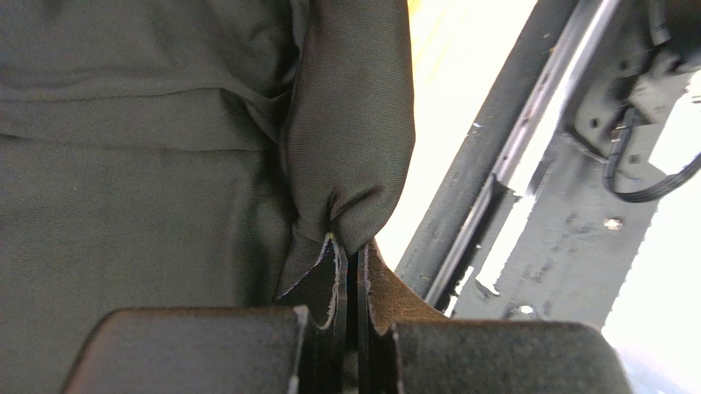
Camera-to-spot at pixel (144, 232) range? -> roughly 14.6 cm
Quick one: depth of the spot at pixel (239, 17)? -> roughly 14.7 cm
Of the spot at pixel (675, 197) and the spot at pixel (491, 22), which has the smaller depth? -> the spot at pixel (491, 22)
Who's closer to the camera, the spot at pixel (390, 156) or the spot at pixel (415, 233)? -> the spot at pixel (390, 156)
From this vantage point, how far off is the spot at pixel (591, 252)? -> roughly 22.0 cm
